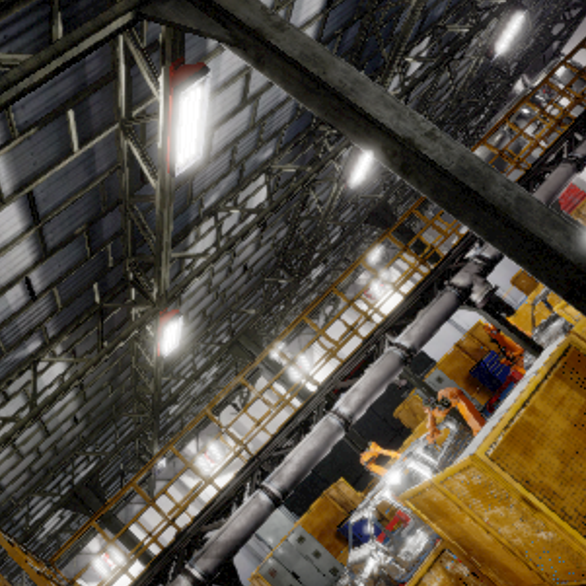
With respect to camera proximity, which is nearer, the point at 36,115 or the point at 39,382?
the point at 36,115

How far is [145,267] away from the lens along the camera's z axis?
561 inches

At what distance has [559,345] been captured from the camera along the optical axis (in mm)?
7404

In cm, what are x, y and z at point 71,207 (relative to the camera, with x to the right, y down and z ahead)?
(-384, -144, 1050)

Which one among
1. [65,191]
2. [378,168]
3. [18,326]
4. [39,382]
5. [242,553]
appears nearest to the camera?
[65,191]

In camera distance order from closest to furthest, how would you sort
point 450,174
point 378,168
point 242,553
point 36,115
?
point 450,174
point 36,115
point 378,168
point 242,553

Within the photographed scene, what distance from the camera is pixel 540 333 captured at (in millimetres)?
17455

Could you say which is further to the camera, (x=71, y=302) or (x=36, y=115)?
(x=71, y=302)

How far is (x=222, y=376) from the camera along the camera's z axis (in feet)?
101

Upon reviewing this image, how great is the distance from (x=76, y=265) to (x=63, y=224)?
1359 millimetres

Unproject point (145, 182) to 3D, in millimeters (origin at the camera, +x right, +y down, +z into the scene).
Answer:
(-2872, -2058, 11933)

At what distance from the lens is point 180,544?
34.2ft

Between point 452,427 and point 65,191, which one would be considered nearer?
point 65,191

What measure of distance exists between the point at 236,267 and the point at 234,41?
1346cm

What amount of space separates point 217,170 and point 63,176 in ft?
16.8

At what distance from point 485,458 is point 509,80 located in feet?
94.2

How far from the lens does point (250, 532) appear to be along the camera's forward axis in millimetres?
10369

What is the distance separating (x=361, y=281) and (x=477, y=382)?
1951 cm

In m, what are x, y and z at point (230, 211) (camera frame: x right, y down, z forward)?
(-1.63, -1.92, 15.64)

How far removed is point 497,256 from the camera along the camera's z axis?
14.5 meters

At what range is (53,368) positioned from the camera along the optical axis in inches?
550

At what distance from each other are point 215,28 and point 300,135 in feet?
33.3

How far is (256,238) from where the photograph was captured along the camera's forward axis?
20.0 metres
